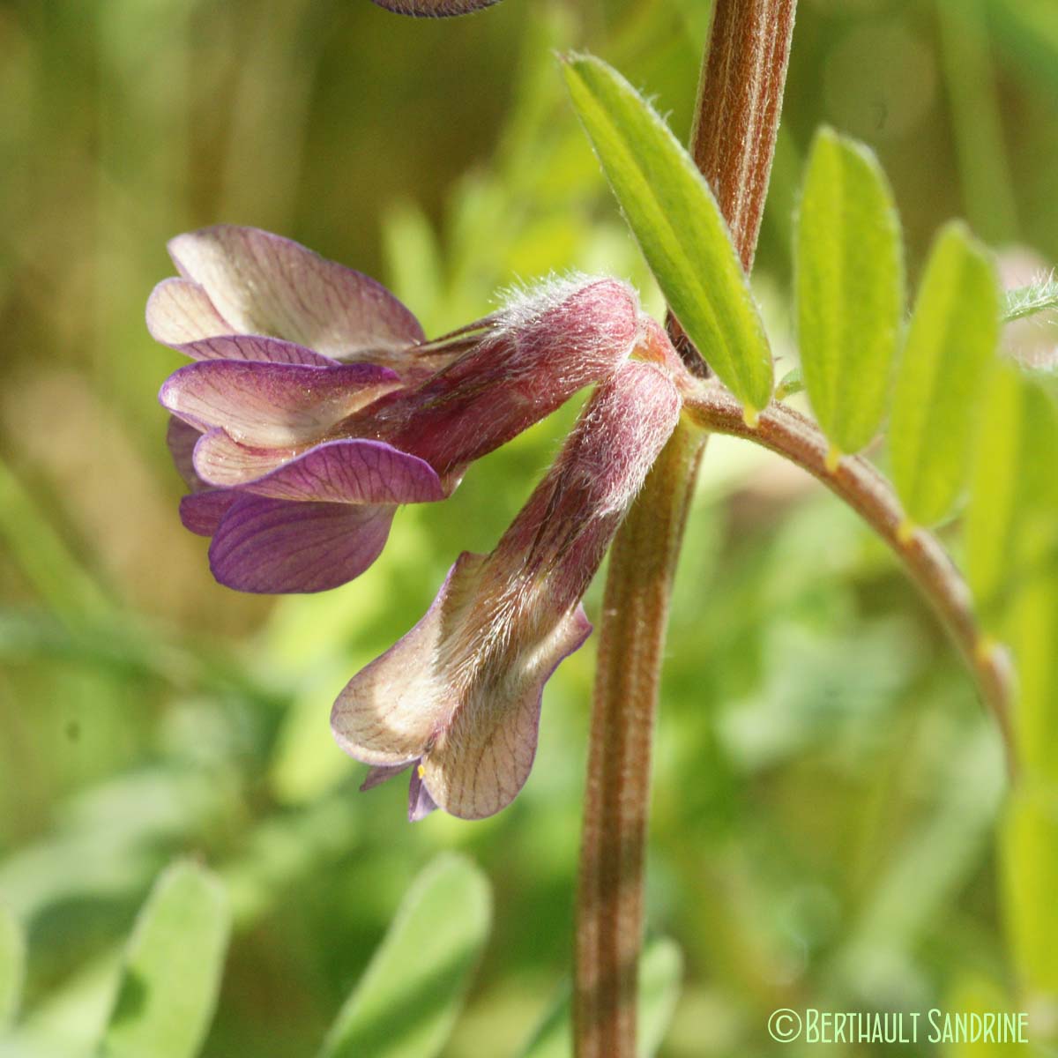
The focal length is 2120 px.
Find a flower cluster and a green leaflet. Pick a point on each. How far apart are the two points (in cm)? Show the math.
Flower cluster: pixel (392, 438), depth: about 7.8 cm
Green leaflet: pixel (676, 227), depth: about 7.3 cm
Offset in the image plane: about 1.2 cm
Depth offset = 7.8 - 7.3 = 0.5 cm
Straight-line distance = sqrt(offset in the image plane^2 + depth offset^2) = sqrt(1.2^2 + 0.5^2) = 1.3 cm
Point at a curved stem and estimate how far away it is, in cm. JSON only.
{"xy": [883, 523], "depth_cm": 8.3}
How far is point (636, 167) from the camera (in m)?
0.073
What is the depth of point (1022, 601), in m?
0.070
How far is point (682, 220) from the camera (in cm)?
7.3
